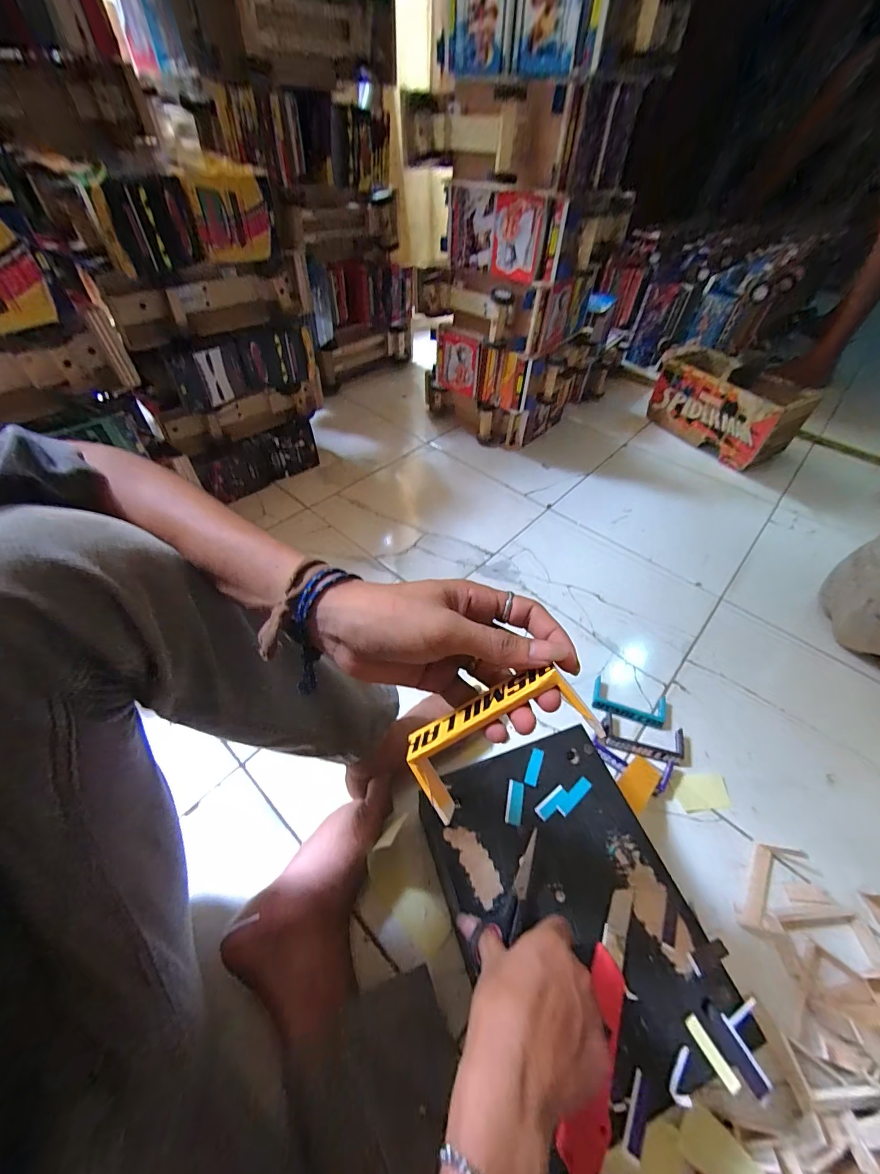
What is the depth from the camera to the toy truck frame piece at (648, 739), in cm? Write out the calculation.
Edge pixels: (604, 732), (685, 748)
True span parallel to the image plane ≈ 12.3 cm
Apparent span = √((685 - 604)² + (748 - 732)²) = 83 px
Focal length ≈ 410 px
Depth = focal length × true span / apparent span = 410 × 12.3 / 83 = 60.8 cm
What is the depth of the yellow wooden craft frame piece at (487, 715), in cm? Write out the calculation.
Edge pixels: (418, 784), (575, 691)
True span parallel to the image plane ≈ 10.8 cm
Apparent span = √((575 - 418)² + (784 - 691)²) = 182 px
Depth = focal length × true span / apparent span = 410 × 10.8 / 182 = 24.3 cm
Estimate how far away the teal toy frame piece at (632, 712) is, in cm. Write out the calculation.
Edge pixels: (592, 692), (667, 716)
True span parallel to the image plane ≈ 12.4 cm
Apparent span = √((667 - 592)² + (716 - 692)²) = 79 px
Depth = focal length × true span / apparent span = 410 × 12.4 / 79 = 64.4 cm
